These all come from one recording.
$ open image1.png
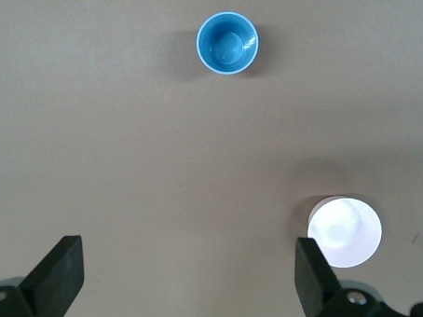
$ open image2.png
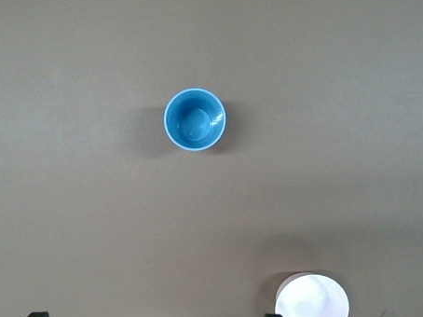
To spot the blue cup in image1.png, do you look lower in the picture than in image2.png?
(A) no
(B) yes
(A)

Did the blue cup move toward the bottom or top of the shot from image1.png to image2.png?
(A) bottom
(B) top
(A)

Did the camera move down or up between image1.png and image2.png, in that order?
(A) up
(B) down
(A)

